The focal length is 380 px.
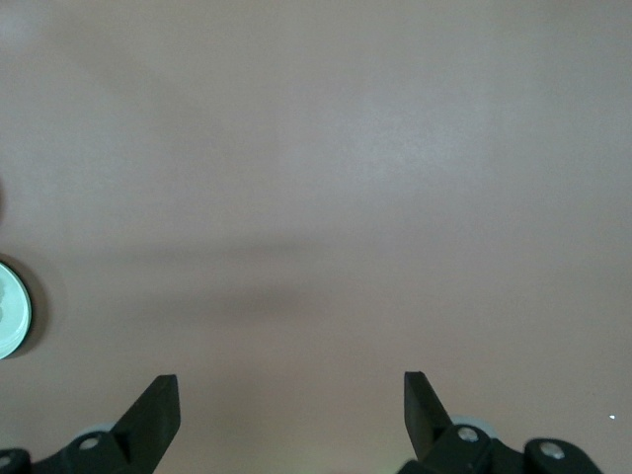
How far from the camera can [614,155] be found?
60.4 centimetres

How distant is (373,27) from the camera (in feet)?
1.942

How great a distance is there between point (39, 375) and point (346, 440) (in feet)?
1.890

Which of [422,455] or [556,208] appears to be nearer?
[422,455]

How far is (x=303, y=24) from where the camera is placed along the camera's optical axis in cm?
59.5

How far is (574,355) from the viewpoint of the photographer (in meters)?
0.653

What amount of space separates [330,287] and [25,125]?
58.1 centimetres

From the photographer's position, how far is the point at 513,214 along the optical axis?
625 mm

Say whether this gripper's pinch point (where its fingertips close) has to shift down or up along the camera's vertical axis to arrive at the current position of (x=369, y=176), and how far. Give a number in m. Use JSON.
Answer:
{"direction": "up", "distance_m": 0.161}

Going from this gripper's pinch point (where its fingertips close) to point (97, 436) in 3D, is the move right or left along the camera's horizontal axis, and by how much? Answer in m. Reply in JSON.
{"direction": "left", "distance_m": 0.051}

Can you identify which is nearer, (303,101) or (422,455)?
(422,455)

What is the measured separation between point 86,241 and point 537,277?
774 mm

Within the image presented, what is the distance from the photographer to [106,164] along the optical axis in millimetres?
639

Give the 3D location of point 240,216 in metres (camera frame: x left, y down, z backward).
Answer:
(0.131, -0.037, -0.643)

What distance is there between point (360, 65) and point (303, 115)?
4.65 inches

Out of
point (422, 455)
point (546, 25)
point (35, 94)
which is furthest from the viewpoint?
point (35, 94)

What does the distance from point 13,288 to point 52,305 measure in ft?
0.218

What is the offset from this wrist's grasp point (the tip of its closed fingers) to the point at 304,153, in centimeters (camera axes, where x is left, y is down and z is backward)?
(1.2, -19.8, -46.0)

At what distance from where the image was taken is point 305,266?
65.0 centimetres

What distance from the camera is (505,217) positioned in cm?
62.6

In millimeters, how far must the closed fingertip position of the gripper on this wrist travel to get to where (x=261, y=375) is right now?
556

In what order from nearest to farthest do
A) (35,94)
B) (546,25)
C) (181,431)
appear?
(546,25), (35,94), (181,431)

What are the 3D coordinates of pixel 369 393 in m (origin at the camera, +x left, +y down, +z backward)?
(-0.091, 0.276, -0.677)

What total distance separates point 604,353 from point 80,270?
3.023 feet

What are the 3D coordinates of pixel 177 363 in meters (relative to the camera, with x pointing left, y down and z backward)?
(0.254, 0.226, -0.684)

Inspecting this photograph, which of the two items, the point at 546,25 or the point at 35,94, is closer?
the point at 546,25

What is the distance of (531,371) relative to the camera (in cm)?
66.0
